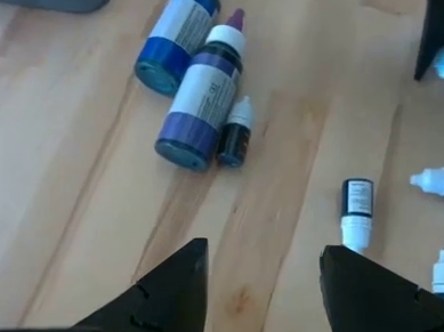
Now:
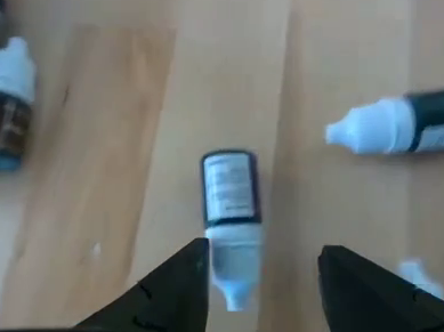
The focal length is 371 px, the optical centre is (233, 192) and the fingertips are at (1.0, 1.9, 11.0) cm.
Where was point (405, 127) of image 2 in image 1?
out of view
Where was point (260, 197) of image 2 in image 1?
[373, 205]
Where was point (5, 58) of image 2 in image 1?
[243, 108]
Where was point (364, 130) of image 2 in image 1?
[431, 181]
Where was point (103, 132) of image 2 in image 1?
[285, 155]
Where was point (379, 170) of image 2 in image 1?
[436, 204]
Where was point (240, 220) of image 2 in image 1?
[363, 215]
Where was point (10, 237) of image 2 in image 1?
[230, 201]
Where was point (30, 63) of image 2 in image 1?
[252, 111]
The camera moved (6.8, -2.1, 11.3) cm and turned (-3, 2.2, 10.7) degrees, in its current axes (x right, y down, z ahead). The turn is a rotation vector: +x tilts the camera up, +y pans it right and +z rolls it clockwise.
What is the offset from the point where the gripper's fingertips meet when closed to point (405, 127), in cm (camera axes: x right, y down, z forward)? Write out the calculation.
Same point in image 1: out of view, so can't triangulate
Depth by eye ≈ 12.0 cm
Right of the camera = (x - centre x) · depth / focal length = (405 - 233) · 12.0 / 371 = 5.6 cm
Down from the camera = (y - centre y) · depth / focal length = (127 - 192) · 12.0 / 371 = -2.1 cm
Offset = (right, down, depth) - fingertips = (5.6, -2.1, 12.0) - (1.0, 1.9, 11.0) = (4.6, -4.0, 1.0) cm
Between the fingers? no
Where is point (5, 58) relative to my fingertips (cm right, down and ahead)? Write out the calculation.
Same point in image 1: (243, 108)
Lens distortion: small
Without the rotation = (243, 108) rotated by (3, -2.2, -10.7) degrees = (211, 88)
Disparity in x = 211 - 5 = 206 px
Pixels from centre = 211 - 233 = -22 px
Depth = (focal length · move right - pixels from centre · move ahead) / disparity = (371 · 6.8 - (-22) · 11.3) / 206 = (2522.8 - (-248.6)) / 206 = 2771.4 / 206 = 13.5 cm
Right of the camera ≈ -8.5 cm
Down from the camera ≈ -4.9 cm
Offset = (right, down, depth) - fingertips = (-8.5, -4.9, 13.5) - (1.0, 1.9, 11.0) = (-9.5, -6.8, 2.5) cm
Between the fingers? no
